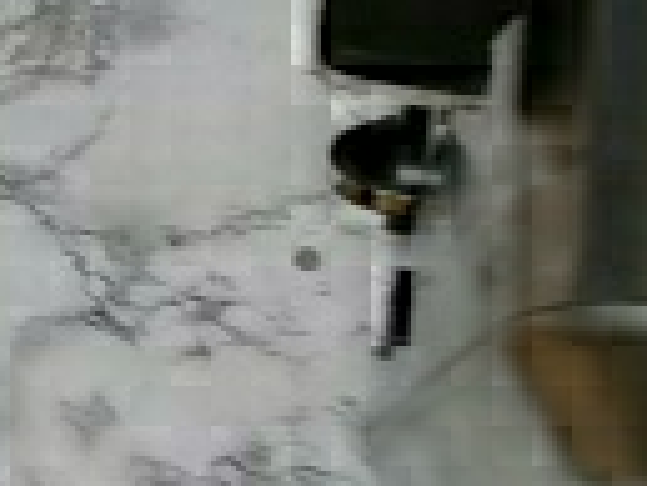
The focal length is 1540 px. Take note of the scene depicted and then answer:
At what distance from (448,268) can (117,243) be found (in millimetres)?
128

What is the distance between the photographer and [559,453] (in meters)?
0.216

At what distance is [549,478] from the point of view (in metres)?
0.222

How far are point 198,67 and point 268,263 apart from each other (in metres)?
0.053

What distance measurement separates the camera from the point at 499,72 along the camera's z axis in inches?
9.14

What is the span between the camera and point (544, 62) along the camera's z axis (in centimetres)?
22.0

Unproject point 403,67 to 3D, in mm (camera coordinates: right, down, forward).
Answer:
(11, -25, 219)

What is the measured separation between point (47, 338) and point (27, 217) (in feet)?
0.098

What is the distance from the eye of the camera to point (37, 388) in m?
0.359

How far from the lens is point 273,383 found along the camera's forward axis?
1.195 feet

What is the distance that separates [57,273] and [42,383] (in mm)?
27

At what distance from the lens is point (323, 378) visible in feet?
1.199

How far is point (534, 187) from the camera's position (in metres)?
0.218

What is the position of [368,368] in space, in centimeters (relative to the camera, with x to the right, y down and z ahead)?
(1.1, 3.0, 36.7)

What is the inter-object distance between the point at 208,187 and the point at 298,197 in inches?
0.87

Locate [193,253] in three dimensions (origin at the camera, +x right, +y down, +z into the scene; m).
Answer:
(-0.031, 0.002, 0.370)

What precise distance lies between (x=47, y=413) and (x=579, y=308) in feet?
0.600

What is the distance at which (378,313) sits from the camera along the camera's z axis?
0.370 metres
